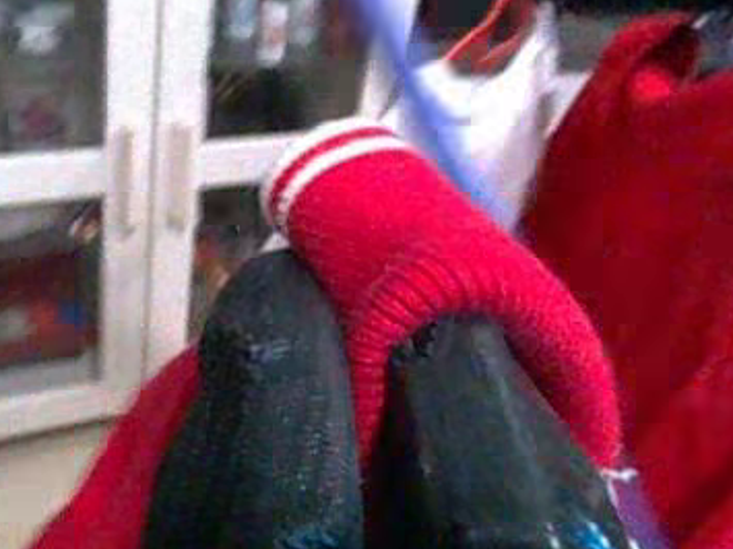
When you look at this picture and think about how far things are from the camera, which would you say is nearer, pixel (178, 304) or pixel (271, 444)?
Pixel (271, 444) is closer.
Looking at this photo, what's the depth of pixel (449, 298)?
I'd say 0.074 metres.
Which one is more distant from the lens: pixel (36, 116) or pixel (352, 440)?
Probably pixel (36, 116).
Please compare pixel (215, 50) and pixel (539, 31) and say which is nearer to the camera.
It's pixel (539, 31).
